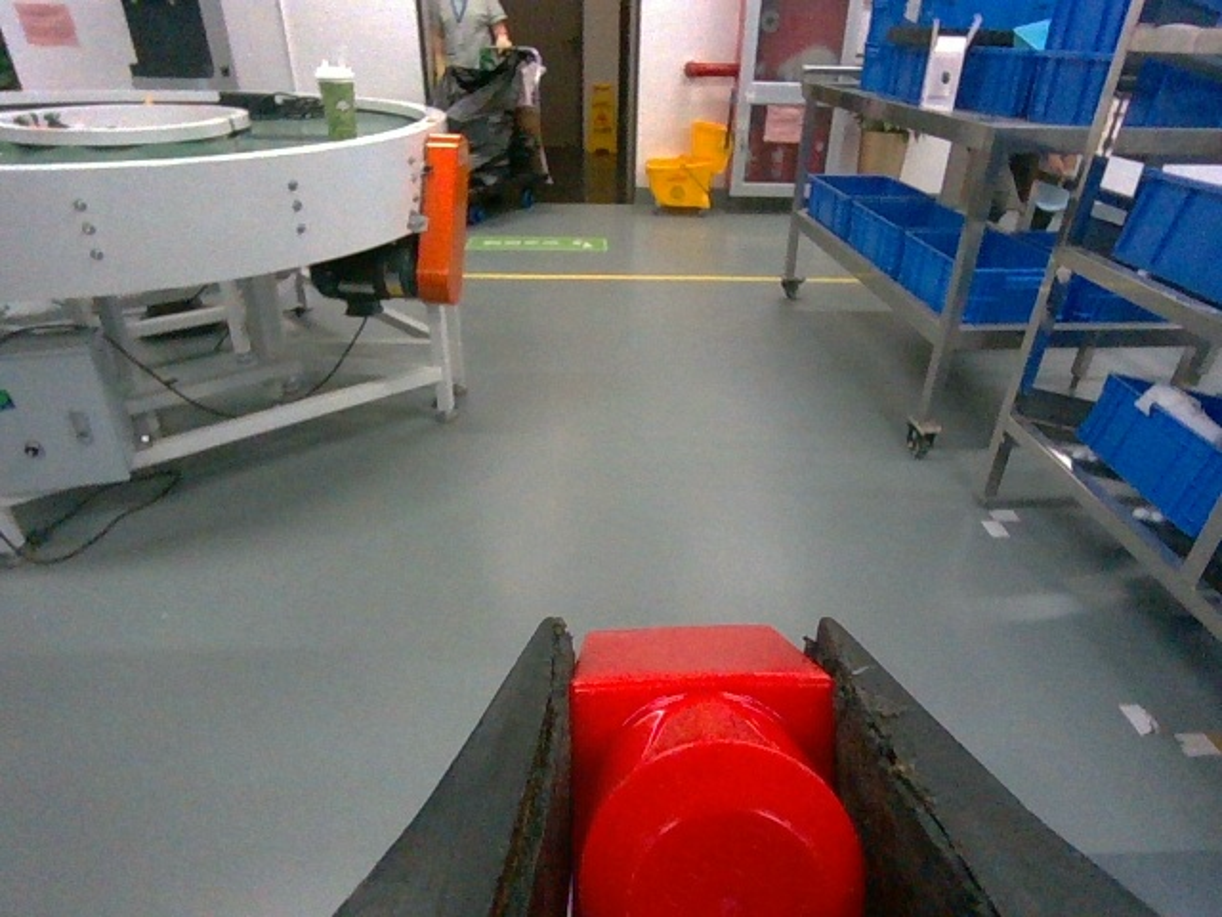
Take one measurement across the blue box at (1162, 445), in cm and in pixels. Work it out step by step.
Physical size: about 15.7 cm
Edge pixels: (1129, 482), (1182, 424)
Apparent size = sqrt((1182 - 1129)^2 + (482 - 424)^2) = 79 px
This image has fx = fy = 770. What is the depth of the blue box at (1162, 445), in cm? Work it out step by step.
Depth = focal length * physical size / apparent size = 770 * 15.7 / 79 = 153.0 cm
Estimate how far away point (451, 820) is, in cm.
6.7
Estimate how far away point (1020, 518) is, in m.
1.999
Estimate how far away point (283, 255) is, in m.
1.659
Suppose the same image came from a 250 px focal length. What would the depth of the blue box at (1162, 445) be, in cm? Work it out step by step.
Depth = focal length * physical size / apparent size = 250 * 15.7 / 79 = 49.7 cm
